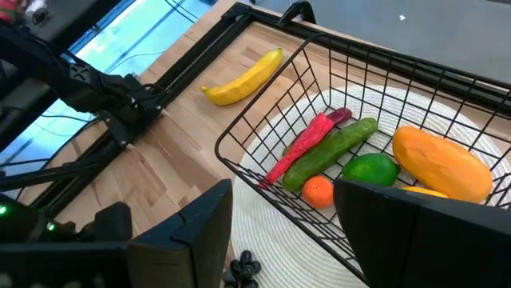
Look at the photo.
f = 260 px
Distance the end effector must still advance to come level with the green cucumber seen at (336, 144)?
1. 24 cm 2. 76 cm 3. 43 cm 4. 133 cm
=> 1
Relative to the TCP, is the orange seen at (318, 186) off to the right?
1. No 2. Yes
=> 2
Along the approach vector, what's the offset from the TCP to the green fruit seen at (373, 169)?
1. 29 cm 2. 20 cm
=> 2
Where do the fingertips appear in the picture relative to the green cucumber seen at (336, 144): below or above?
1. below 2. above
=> 1
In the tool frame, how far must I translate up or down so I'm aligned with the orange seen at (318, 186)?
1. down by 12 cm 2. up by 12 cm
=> 1
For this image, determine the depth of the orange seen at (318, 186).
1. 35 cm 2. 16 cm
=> 1
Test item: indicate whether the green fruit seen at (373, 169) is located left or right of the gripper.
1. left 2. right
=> 2
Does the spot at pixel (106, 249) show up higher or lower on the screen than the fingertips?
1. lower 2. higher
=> 1
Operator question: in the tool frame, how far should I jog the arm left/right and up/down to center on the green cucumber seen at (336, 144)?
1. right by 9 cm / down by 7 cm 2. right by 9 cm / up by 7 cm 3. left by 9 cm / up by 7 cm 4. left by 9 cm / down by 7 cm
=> 1
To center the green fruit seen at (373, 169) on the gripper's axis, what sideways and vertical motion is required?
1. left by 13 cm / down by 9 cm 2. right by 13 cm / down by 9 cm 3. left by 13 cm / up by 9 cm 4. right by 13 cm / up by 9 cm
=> 2
